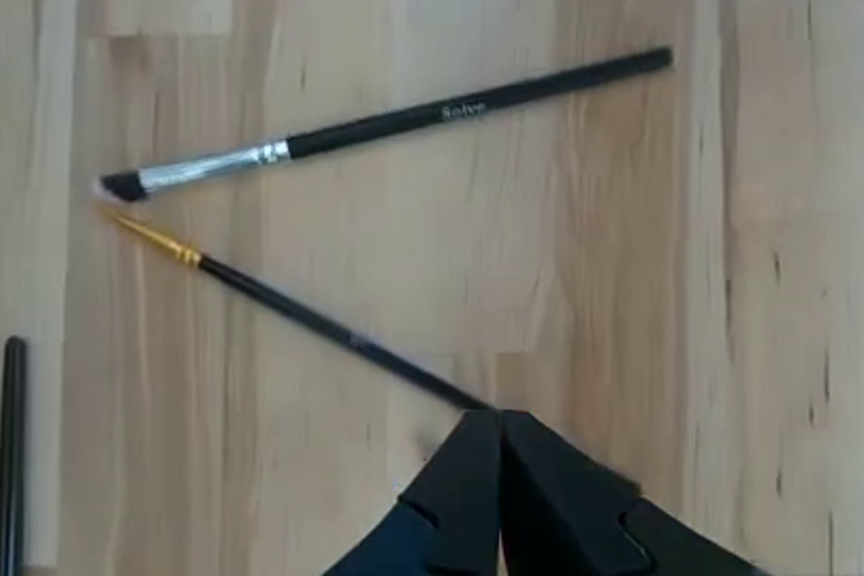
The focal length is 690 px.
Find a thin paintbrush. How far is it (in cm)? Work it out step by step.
Pixel: (131, 186)
Endpoints: (99, 193), (671, 61)
Apparent size = sqrt((671 - 99)^2 + (193 - 61)^2) = 587 px
Physical size: about 15.7 cm
Distance = focal length * physical size / apparent size = 690 * 15.7 / 587 = 18.5 cm
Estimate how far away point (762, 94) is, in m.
0.182
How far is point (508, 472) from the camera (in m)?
0.084
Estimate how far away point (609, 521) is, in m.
0.068
